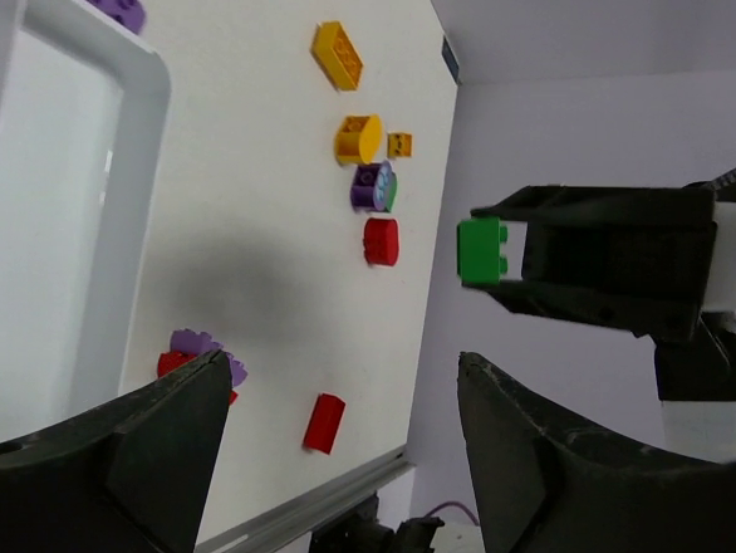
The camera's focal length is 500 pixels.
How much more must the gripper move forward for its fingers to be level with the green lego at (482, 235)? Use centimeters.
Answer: Estimated 10.8 centimeters.
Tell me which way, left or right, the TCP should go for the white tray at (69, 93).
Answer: Pretty sure it's left.
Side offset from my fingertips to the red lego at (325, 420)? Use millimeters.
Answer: It's 35 millimeters to the left.
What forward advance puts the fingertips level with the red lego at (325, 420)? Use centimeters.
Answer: Around 17.7 centimeters forward.
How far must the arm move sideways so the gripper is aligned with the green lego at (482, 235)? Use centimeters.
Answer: 6.8 centimeters to the right, more or less.
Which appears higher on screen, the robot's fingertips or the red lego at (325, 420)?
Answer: In the image, the robot's fingertips appear higher than the red lego at (325, 420).
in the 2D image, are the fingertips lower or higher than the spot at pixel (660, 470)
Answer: In the 2D image, the fingertips appear higher than the spot at pixel (660, 470).
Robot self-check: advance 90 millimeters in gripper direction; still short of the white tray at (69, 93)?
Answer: Yes
